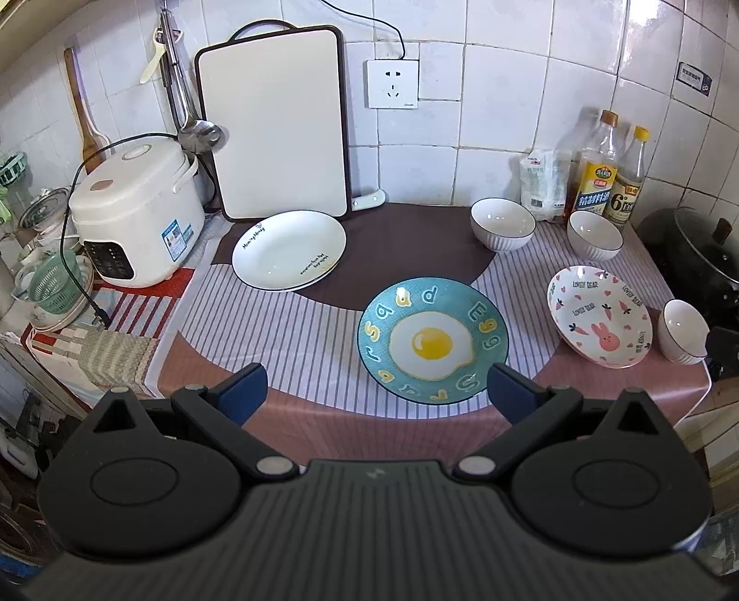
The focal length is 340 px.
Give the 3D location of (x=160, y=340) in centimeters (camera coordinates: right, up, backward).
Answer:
(-35.2, -8.0, -48.8)

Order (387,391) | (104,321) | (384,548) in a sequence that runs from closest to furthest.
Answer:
(384,548) < (387,391) < (104,321)

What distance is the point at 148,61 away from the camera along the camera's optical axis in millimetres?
459

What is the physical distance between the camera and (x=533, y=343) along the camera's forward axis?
474 mm

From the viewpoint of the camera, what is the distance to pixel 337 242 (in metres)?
0.604

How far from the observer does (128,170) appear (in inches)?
19.17

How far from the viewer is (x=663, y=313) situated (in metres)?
0.417

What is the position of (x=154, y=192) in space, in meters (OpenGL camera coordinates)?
(-0.371, 0.167, -0.478)

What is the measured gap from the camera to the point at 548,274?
566 millimetres

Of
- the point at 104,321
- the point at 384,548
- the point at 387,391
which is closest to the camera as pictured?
the point at 384,548

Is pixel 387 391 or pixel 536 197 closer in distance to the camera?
pixel 387 391

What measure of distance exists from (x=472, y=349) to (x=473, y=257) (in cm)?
19.9

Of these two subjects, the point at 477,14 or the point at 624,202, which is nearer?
the point at 477,14

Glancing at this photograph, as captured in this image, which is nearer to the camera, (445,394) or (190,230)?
(445,394)

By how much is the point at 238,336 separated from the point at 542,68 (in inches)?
26.92

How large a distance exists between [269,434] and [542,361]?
416 mm

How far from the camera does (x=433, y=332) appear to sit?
0.490 metres

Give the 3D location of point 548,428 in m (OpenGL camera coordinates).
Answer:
(0.042, -0.033, -0.073)

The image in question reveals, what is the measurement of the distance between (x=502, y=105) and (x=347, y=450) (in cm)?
63.9

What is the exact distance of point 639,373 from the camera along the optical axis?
1.364ft

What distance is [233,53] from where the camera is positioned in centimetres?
46.3

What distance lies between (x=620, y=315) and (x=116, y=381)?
864 mm

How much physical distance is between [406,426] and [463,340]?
14.6 cm
